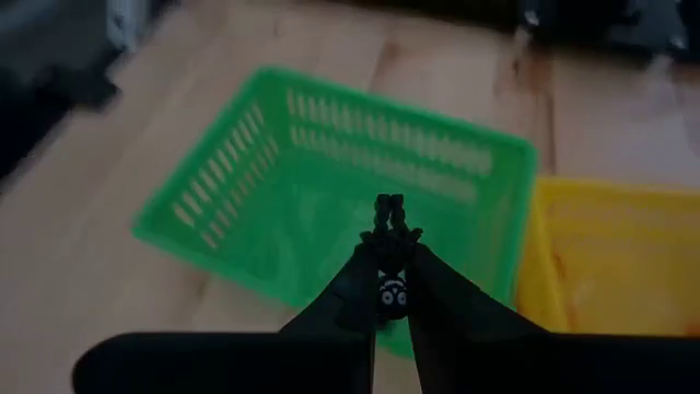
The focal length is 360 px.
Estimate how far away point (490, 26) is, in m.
0.309
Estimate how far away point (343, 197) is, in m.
0.218
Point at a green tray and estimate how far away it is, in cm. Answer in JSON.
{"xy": [258, 211], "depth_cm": 21.3}
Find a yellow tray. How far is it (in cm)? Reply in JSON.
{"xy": [608, 282], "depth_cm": 19.2}
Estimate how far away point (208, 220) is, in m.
0.181
